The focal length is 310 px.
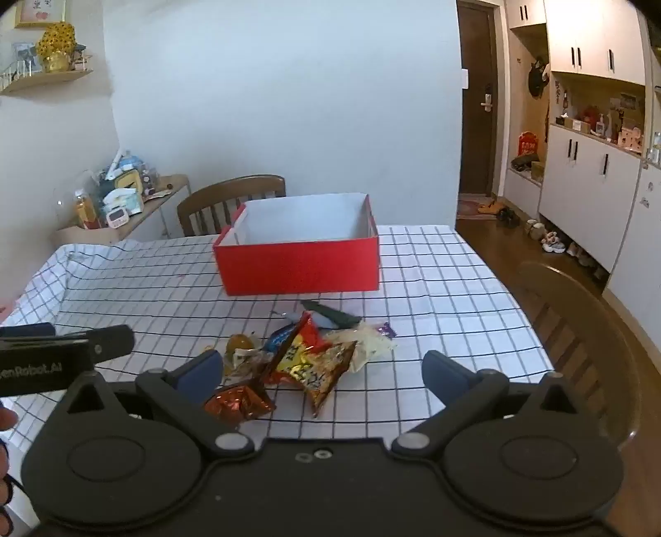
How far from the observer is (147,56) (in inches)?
37.28

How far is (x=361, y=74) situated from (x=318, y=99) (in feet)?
0.702

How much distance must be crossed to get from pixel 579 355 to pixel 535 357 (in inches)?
7.85

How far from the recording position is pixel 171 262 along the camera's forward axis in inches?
27.32

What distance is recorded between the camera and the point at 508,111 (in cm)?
224.2

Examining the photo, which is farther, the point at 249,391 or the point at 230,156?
the point at 230,156

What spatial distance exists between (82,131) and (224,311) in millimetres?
1164

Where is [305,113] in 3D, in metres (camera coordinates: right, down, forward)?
(-0.082, -0.712, 1.165)

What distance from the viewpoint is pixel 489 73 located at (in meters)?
2.189

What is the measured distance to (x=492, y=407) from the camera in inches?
2.78

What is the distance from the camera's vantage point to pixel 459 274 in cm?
56.0

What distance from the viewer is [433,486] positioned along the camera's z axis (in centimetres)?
4.4

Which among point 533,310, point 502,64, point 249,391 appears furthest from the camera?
point 502,64

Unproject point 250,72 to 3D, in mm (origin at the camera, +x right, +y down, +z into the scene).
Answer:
(-313, -883, 1050)

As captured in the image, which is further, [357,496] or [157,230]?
[157,230]

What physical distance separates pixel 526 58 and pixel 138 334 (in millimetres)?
3475

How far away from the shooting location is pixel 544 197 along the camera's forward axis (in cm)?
203.8

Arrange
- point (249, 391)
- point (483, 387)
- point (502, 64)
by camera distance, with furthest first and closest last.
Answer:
point (502, 64)
point (249, 391)
point (483, 387)

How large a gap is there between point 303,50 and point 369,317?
3.752ft

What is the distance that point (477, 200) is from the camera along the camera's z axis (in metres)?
2.819

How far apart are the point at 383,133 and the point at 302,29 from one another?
58.5 cm

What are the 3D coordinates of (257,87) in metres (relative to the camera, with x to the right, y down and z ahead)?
(-0.284, -0.819, 1.092)
